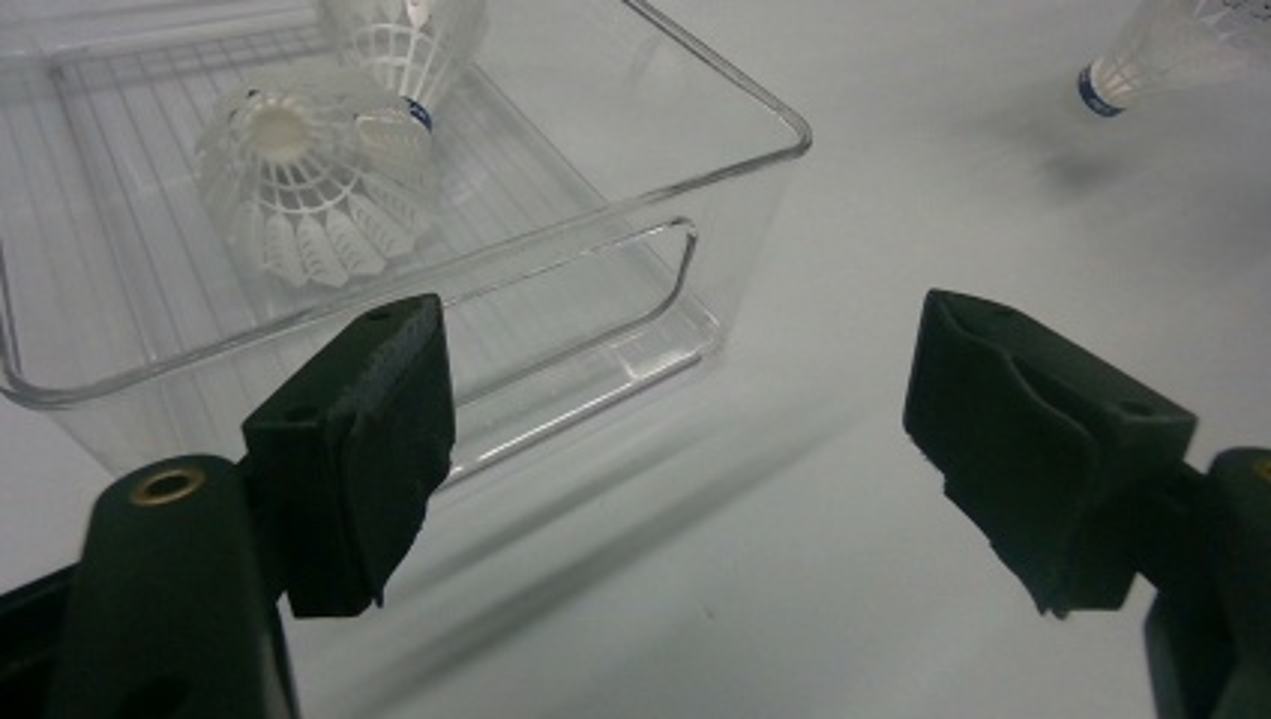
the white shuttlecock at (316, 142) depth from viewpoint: 215 mm
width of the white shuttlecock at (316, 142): 75 mm
